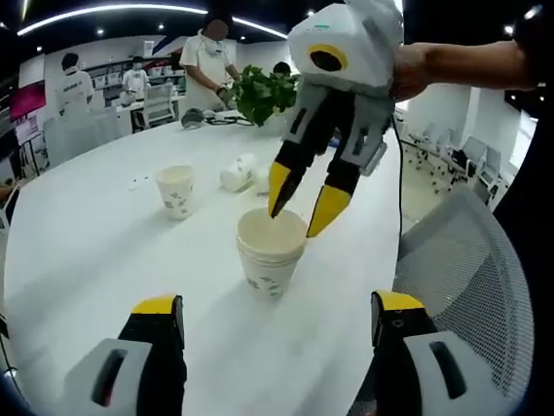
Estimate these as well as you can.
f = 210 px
between the potted plant seen at column 266, row 89 and the single upright cup seen at column 175, row 191 which is further from camera
A. the potted plant B. the single upright cup
-> A.
Which sits further from the lens, the spot at pixel column 120, row 122 or the spot at pixel column 198, row 88?
A. the spot at pixel column 198, row 88 B. the spot at pixel column 120, row 122
-> B.
Find the distance between the spot at pixel column 293, row 203 and the camera.
A. 136.1 cm B. 77.5 cm C. 44.2 cm D. 25.2 cm
-> C.
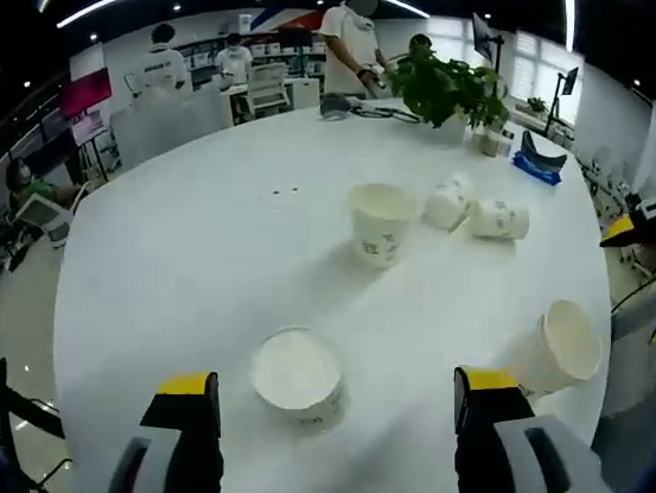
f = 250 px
between the round white table seen at column 186, row 245 and the spot at pixel column 309, row 288 which is further from camera
A. the round white table seen at column 186, row 245 B. the spot at pixel column 309, row 288
-> A.
Which sits further from the lens, the spot at pixel column 164, row 390 or the spot at pixel column 526, row 137?
A. the spot at pixel column 164, row 390 B. the spot at pixel column 526, row 137
-> B.
Find the distance between the potted green plant seen at column 443, row 86 and the camera.
A. 28.9 cm B. 52.4 cm
-> B.
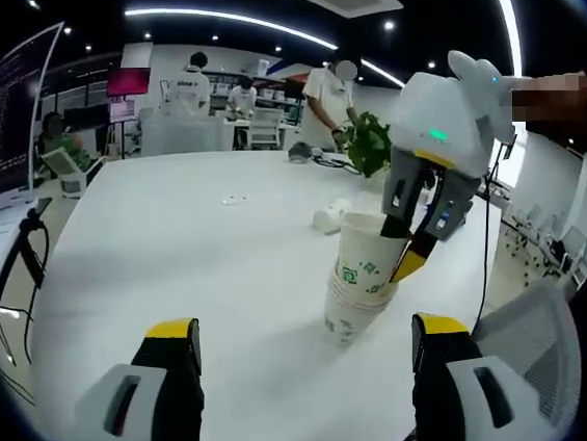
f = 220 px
between the spot at pixel column 367, row 37 and the spot at pixel column 393, row 221 which is further from camera
A. the spot at pixel column 367, row 37 B. the spot at pixel column 393, row 221
-> A.
Which sits further from the lens, the green plant seen at column 368, row 139 or the white table seen at column 175, row 238?
A. the white table B. the green plant
-> B.
Find the distance between the spot at pixel column 243, row 58 and the camera.
A. 115.6 cm B. 271.6 cm C. 177.2 cm D. 416.4 cm
-> D.
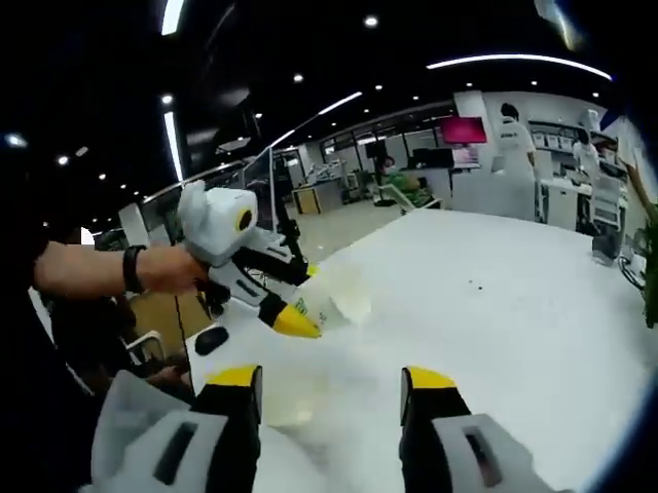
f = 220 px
between the spot at pixel column 440, row 143 and the cup seen at column 341, row 293 which is further from camera
A. the spot at pixel column 440, row 143 B. the cup seen at column 341, row 293
-> A.
Which sits further from the lens, the spot at pixel column 202, row 149 or the white table seen at column 494, row 298?
A. the spot at pixel column 202, row 149 B. the white table seen at column 494, row 298
-> A.
Find the distance between the spot at pixel column 366, row 256 and the camera.
A. 37.1 cm B. 70.7 cm C. 19.5 cm
-> B.
